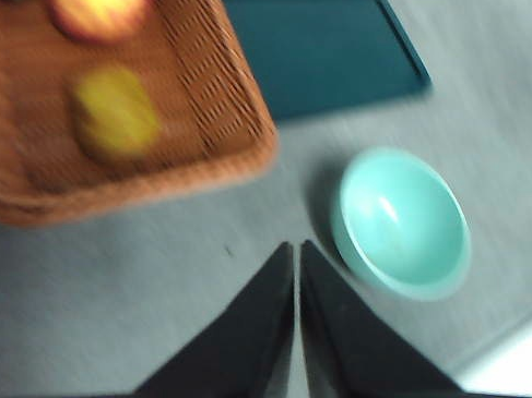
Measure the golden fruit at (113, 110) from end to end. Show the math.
Real span ≈ 6.5 cm
Edges: (102, 69), (128, 161)
Span in pixels = √((128 − 102)² + (161 − 69)²) = 96 px
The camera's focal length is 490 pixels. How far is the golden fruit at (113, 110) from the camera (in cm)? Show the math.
Depth = focal length × real span ÷ span in pixels = 490 × 6.5 ÷ 96 = 33.2 cm
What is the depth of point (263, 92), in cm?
46.1
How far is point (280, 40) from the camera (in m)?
0.502
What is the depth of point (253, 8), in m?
0.508
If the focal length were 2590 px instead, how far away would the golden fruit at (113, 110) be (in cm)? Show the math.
Depth = focal length × real span ÷ span in pixels = 2590 × 6.5 ÷ 96 = 175.4 cm
